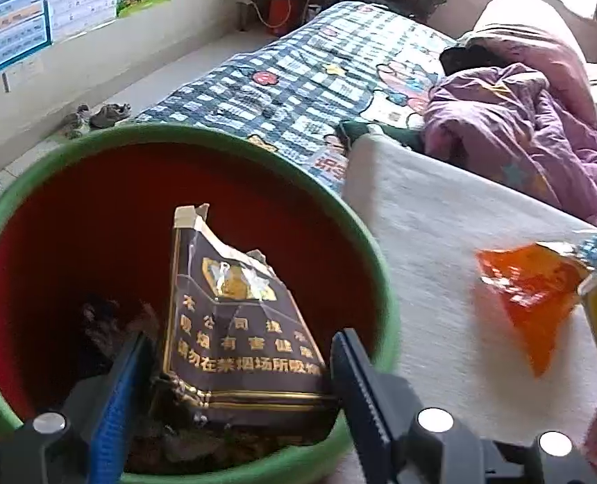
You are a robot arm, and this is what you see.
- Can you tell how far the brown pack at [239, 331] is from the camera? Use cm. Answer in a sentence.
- Its depth is about 11.5cm.
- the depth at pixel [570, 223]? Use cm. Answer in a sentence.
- Pixel [570, 223] sits about 41.8cm away.
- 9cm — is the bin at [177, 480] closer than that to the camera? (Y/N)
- N
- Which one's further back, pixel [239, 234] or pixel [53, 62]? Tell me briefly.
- pixel [53, 62]
